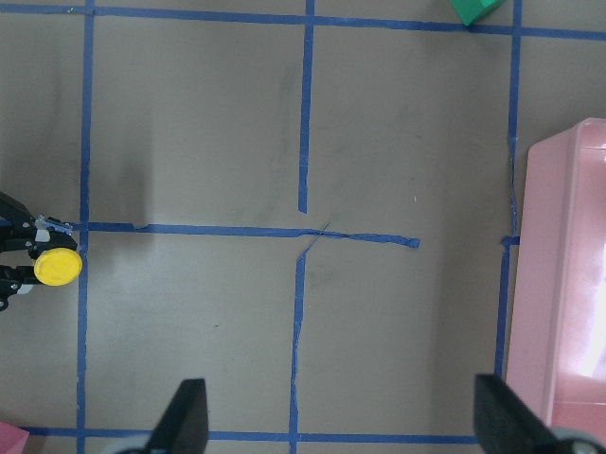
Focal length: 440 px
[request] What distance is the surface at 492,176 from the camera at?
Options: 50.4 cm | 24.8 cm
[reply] 50.4 cm
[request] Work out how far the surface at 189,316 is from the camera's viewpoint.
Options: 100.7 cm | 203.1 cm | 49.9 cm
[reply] 49.9 cm
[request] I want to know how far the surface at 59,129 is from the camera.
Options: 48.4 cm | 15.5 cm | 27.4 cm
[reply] 48.4 cm
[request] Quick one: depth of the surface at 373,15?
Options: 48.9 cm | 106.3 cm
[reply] 48.9 cm
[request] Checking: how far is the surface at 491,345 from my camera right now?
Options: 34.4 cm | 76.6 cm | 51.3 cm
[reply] 51.3 cm
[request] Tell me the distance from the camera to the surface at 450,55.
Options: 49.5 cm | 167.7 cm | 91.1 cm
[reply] 49.5 cm
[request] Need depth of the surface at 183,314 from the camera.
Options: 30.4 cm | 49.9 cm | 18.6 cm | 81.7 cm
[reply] 49.9 cm
